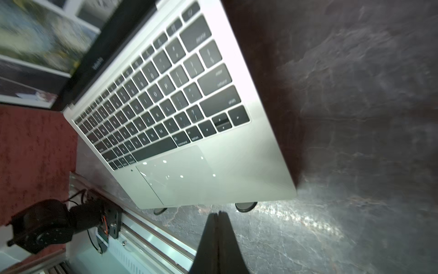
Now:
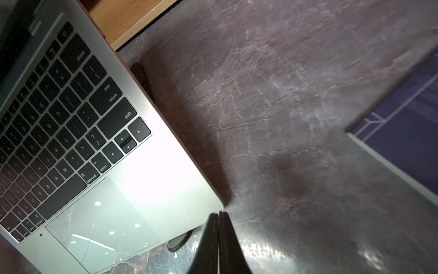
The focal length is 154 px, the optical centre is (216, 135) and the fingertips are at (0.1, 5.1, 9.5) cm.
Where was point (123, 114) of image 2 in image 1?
[227, 99]
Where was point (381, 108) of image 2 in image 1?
out of view
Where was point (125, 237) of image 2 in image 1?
[199, 190]
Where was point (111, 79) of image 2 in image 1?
[224, 65]
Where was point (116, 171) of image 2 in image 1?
[206, 143]
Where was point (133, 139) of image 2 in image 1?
[230, 122]
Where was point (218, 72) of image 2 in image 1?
[310, 55]
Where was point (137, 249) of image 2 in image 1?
[204, 201]
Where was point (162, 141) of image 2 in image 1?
[257, 129]
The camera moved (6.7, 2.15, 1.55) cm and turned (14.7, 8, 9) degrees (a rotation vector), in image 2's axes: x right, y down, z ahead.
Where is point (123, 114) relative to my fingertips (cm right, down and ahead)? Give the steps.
Same point in image 1: (227, 99)
Lens distortion: small
Corrected for the turn = (227, 99) rotated by (-14.7, -8, -9) degrees = (203, 139)
Disparity in x = 203 - 123 = 80 px
Pixels from centre = 203 - 216 = -13 px
Depth = (focal length * move right - pixels from centre * move ahead) / disparity = (154 * 6.7 - (-13) * 1.55) / 80 = (1031.8 - (-20.15)) / 80 = 1051.95 / 80 = 13.1 cm
Right of the camera: about -8.0 cm
Down from the camera: about -1.6 cm
From the fingertips = (right, down, depth) - fingertips = (-8.0, -1.6, 13.1) - (0.1, 5.1, 9.5) = (-8.1, -6.7, 3.6) cm
Would closing now pinch that exact spot? no
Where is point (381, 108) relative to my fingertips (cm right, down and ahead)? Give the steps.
Same point in image 1: out of view, so can't triangulate
Estimated depth: about 11.1 cm
Right of the camera: about 12.0 cm
Down from the camera: about -1.8 cm
From the fingertips = (right, down, depth) - fingertips = (12.0, -1.8, 11.1) - (0.1, 5.1, 9.5) = (11.9, -6.9, 1.6) cm
Would closing now pinch that exact spot? no
